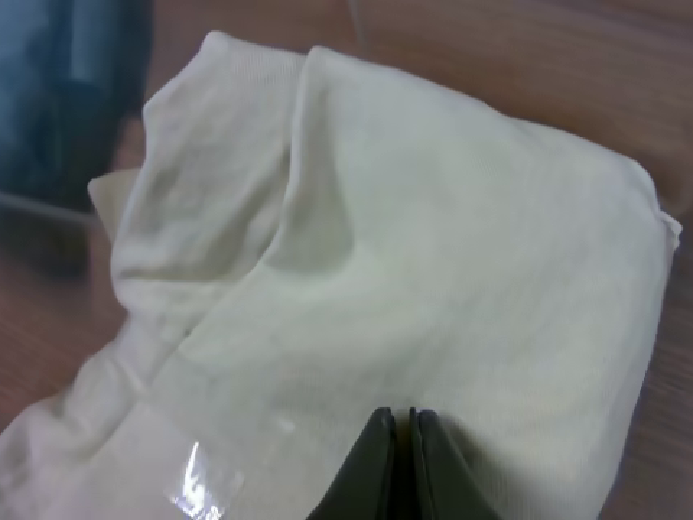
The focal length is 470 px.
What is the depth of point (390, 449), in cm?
7.3
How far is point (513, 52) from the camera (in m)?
0.19
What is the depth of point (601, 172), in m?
0.10
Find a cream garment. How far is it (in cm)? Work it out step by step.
Position in the image: (390, 247)
Endpoints: (112, 275), (628, 425)
Size in the image = √((628 - 112)² + (425 - 275)²) = 537 px
Real size ≈ 13.0 cm
Depth = focal length × real size / size in the image = 470 × 13.0 / 537 = 11.4 cm
